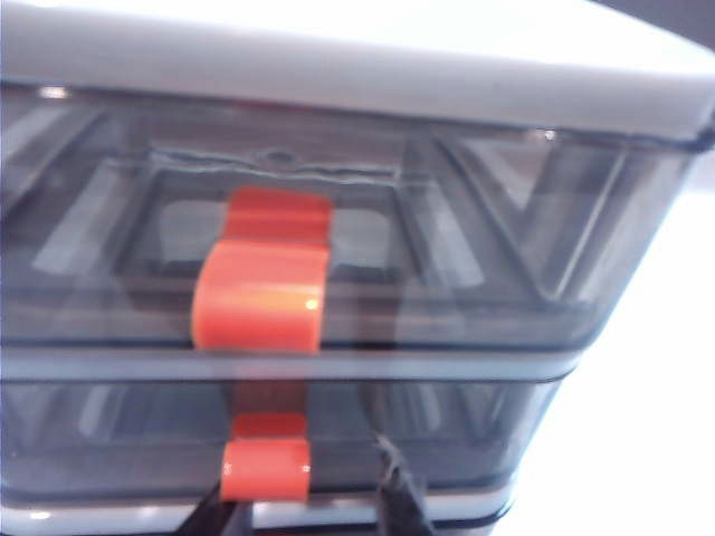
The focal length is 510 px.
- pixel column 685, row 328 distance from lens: 31 cm
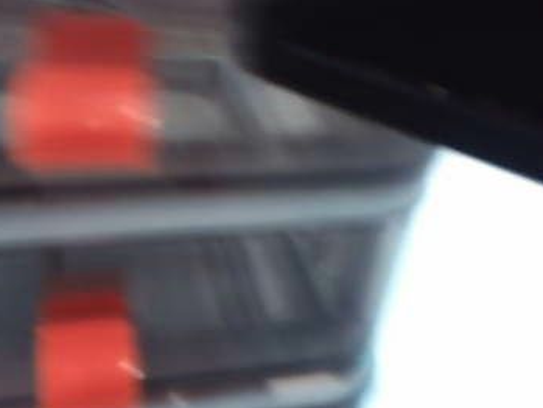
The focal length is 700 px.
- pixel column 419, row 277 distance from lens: 29 cm
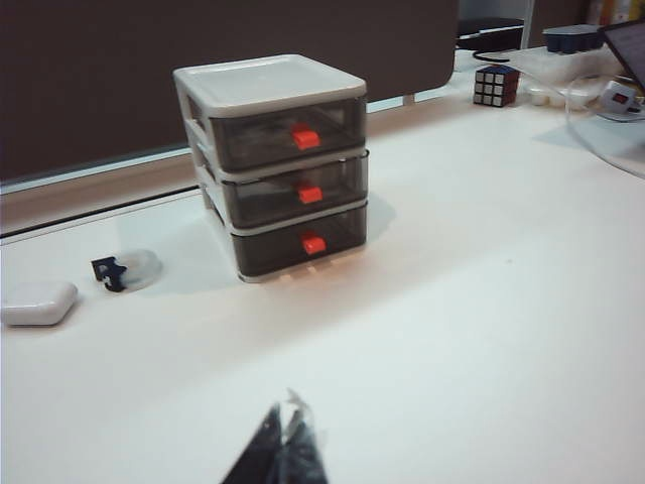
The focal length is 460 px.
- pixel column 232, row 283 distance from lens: 42 cm
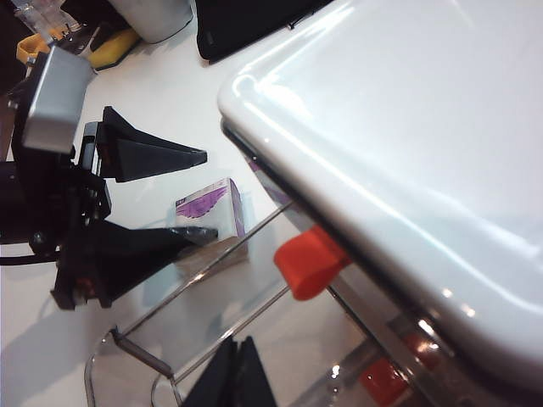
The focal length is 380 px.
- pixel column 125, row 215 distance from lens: 41 cm
